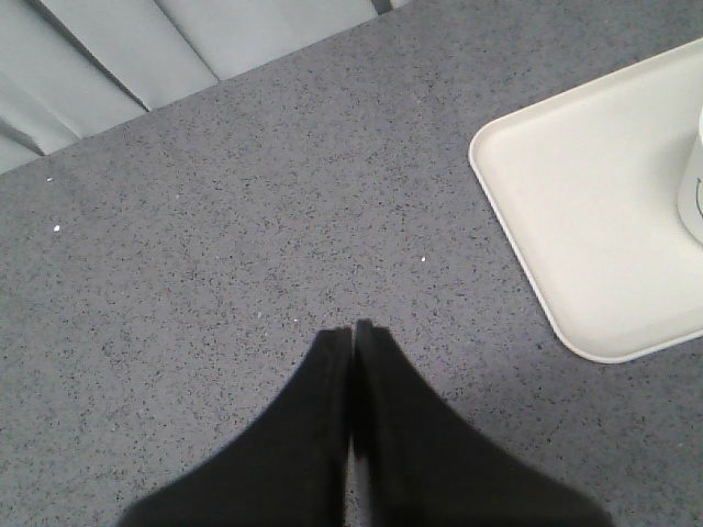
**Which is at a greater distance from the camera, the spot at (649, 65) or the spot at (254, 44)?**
The spot at (254, 44).

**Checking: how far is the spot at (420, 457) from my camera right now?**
2.7 inches.

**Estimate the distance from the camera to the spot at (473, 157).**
17.7 inches.

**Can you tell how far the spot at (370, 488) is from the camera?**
3.2 inches.

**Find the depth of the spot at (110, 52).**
21.3 inches.

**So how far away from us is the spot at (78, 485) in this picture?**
16.6 inches.

